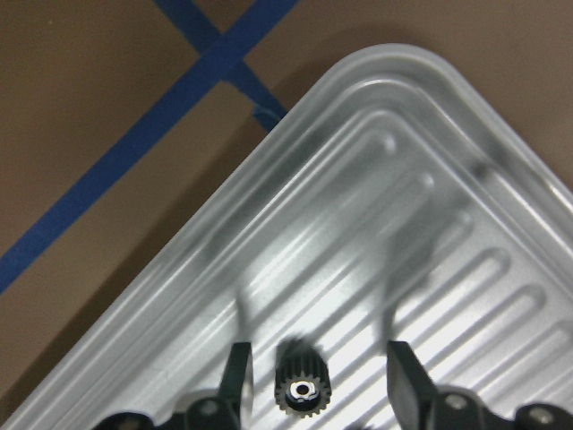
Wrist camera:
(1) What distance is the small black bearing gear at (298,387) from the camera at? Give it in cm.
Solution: 16.0 centimeters
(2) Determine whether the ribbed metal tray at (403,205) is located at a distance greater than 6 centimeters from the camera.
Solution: yes
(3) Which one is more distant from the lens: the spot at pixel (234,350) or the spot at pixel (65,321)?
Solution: the spot at pixel (65,321)
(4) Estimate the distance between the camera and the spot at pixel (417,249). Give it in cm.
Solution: 15.1 centimeters
